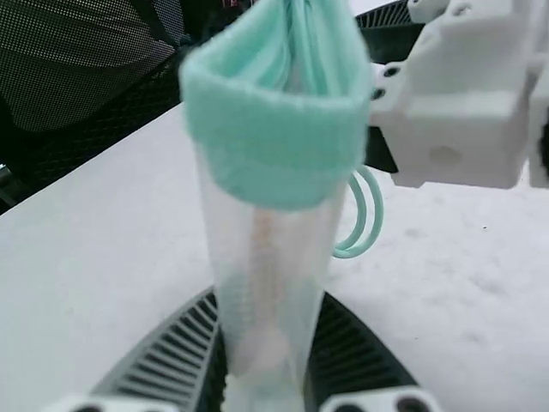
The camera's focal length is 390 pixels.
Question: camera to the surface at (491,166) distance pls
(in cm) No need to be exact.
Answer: Looks like 11 cm.

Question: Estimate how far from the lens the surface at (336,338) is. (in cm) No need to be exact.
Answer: I'd estimate 10 cm.

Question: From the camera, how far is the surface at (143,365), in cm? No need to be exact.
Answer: Around 9 cm.

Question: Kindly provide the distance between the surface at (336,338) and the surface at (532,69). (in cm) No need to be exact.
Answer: It comes to 8 cm.

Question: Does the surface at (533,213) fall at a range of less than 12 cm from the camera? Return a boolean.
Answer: False

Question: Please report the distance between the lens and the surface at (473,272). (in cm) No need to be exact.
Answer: It's roughly 23 cm from the lens.

